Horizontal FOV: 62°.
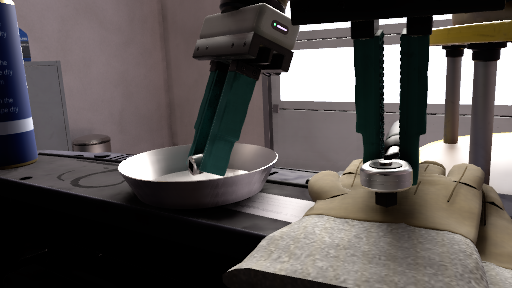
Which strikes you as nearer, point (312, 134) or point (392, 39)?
point (392, 39)

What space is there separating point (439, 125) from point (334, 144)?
693mm

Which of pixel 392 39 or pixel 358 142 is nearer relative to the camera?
pixel 392 39

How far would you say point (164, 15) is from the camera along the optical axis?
362.1 cm

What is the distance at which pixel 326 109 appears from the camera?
9.542ft

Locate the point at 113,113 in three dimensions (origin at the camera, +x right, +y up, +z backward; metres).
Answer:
(-1.112, 0.238, -3.297)

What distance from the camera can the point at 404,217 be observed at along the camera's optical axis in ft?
0.81

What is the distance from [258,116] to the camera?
328.1 centimetres

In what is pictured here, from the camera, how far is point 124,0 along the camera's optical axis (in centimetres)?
330.3

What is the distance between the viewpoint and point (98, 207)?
1.251ft

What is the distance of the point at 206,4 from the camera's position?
3.35 metres

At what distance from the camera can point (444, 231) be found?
8.99 inches

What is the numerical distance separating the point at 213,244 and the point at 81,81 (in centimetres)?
304.2

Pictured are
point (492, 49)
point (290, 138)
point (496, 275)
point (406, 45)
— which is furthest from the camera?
point (290, 138)

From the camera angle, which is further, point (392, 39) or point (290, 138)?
point (290, 138)

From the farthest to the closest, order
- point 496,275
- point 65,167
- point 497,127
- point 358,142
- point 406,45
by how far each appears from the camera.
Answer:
point 358,142, point 497,127, point 65,167, point 406,45, point 496,275

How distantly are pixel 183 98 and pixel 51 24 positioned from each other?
1.20 meters

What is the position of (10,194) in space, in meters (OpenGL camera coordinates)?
(-0.270, -0.056, -0.465)

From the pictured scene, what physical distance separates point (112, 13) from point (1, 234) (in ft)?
9.58

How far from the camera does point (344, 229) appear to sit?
0.788 feet

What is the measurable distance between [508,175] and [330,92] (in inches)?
88.92

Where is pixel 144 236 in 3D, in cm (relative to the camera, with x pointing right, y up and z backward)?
(-11.9, -9.9, -45.0)

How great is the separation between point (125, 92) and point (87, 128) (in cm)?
44.3
